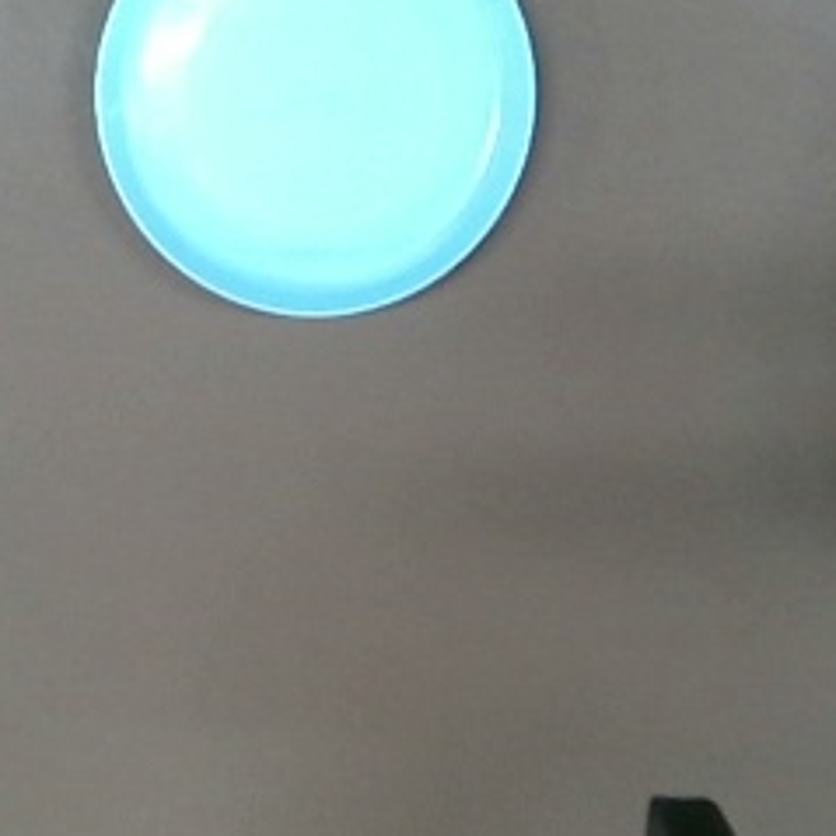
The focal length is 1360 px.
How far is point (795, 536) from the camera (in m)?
0.62
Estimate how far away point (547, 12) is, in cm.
58.5
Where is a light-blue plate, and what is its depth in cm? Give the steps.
Location: (313, 85)
Edges: (96, 94), (533, 94)
Size in the image = 533 - 96 = 437 px
Real size: about 18.6 cm
Distance from the camera = focal length * real size / size in the image = 1360 * 18.6 / 437 = 57.9 cm
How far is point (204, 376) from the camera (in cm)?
61.1
